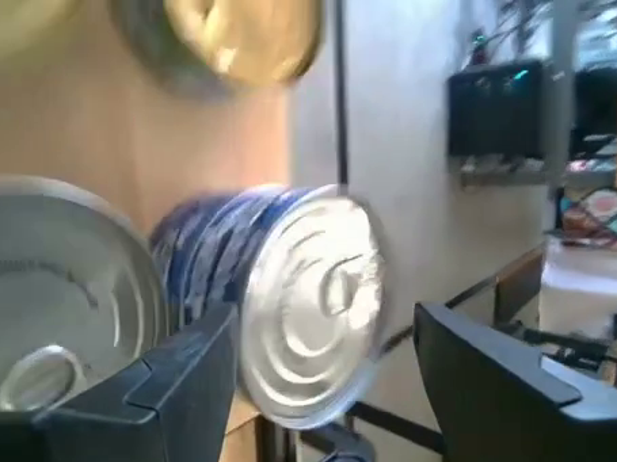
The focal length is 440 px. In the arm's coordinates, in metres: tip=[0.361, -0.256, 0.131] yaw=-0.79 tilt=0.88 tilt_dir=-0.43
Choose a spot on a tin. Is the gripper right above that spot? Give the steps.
Tin: pixel (289, 259)
Going straight down, the gripper lands at: (200, 291)
Gap right in the picture ≈ 0.019 m
Gap up in the picture ≈ 0.011 m
Picture right, in the arm's axes = (cos(yaw), sin(yaw)) = (cos(-0.79), sin(-0.79)) = (0.704, -0.710)
Picture up, in the arm's axes = (-sin(yaw), cos(yaw)) = (0.710, 0.704)
Move = gap right * picture right + gap up * picture up = 0.019 * (0.704, -0.710) + 0.011 * (0.710, 0.704) = (0.021, -0.006) m
Target = tip + move = (0.361, -0.256) + (0.021, -0.006) = (0.382, -0.262) m
Distance to move = sqrt(0.021^2 + (-0.006)^2) = 0.022 m
Lined up (within 0.02 m)? 0.022 >= 0.02, so no
